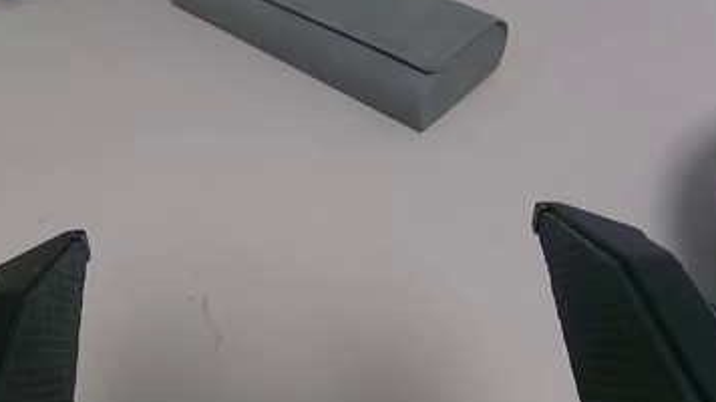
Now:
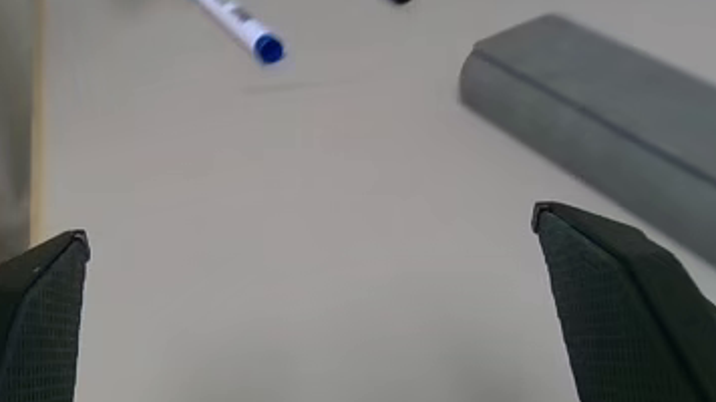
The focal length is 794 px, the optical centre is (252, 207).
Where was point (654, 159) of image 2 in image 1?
[319, 30]
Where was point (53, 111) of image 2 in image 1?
out of view
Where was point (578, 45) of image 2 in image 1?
out of view
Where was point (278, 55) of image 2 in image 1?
out of view
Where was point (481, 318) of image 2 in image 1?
[200, 170]
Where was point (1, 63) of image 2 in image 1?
out of view
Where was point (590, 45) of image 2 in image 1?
out of view
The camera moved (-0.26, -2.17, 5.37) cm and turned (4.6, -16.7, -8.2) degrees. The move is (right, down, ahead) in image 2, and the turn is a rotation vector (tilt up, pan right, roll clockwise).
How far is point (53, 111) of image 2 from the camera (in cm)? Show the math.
In image 1: out of view, so can't triangulate
Depth by eye: about 39.1 cm
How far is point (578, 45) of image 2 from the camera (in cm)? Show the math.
In image 1: out of view, so can't triangulate
Depth by eye: about 32.6 cm
